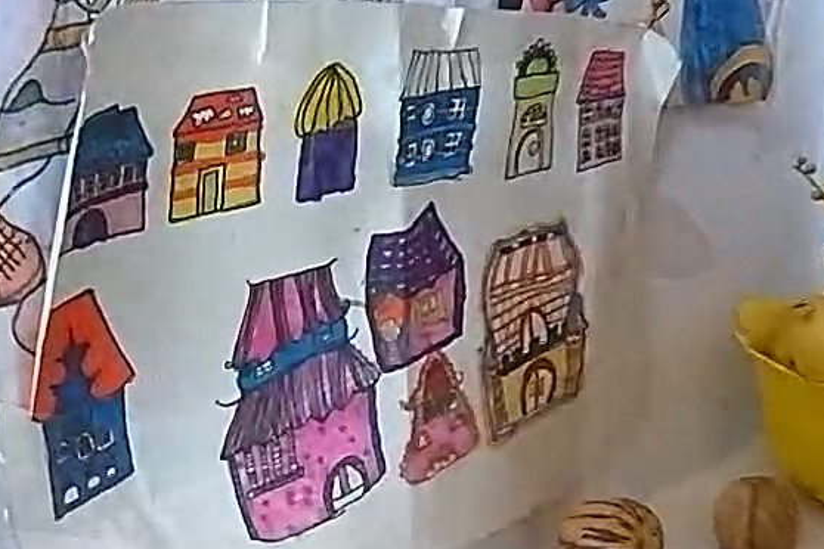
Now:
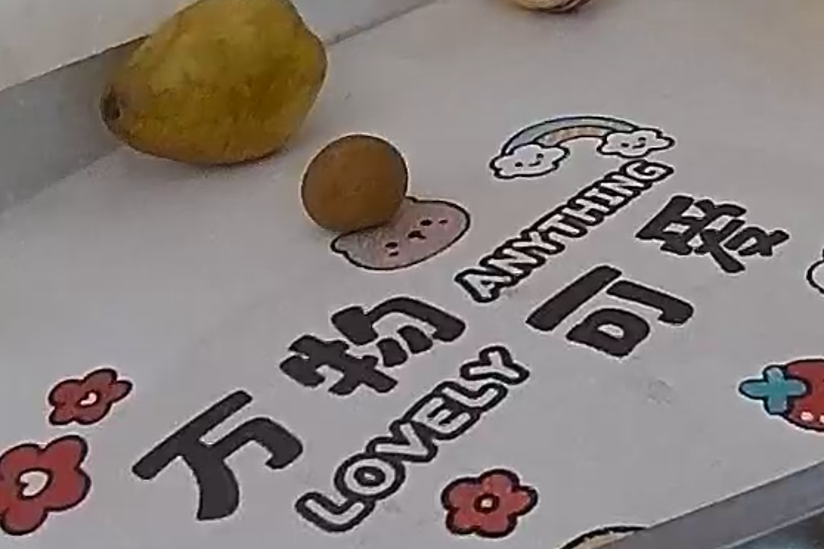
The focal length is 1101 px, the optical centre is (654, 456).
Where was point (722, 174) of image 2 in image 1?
out of view
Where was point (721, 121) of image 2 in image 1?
out of view
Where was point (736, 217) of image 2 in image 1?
out of view
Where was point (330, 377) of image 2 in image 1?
out of view
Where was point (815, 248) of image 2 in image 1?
out of view
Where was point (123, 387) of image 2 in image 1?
out of view
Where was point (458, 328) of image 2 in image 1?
out of view
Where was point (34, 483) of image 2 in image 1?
out of view
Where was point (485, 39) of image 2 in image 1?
out of view
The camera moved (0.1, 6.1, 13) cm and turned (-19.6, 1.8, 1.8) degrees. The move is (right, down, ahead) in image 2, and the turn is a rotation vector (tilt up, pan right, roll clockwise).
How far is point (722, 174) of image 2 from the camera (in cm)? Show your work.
In image 1: out of view, so can't triangulate
Depth: about 32.4 cm
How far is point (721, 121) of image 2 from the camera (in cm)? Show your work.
In image 1: out of view, so can't triangulate
Depth: about 35.1 cm
